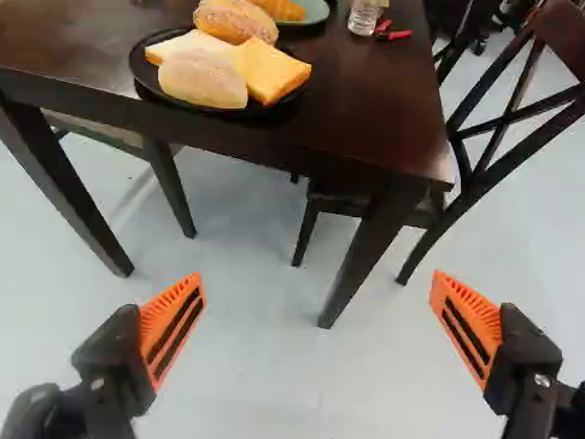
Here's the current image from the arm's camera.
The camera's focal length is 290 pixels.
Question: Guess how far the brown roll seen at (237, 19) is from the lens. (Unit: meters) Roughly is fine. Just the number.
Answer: 0.46

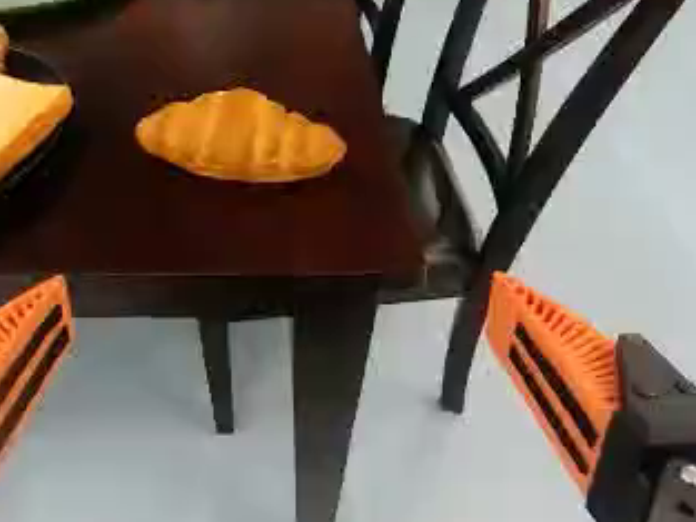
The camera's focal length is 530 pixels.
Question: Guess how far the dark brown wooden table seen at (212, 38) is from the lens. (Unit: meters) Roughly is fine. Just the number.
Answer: 0.48

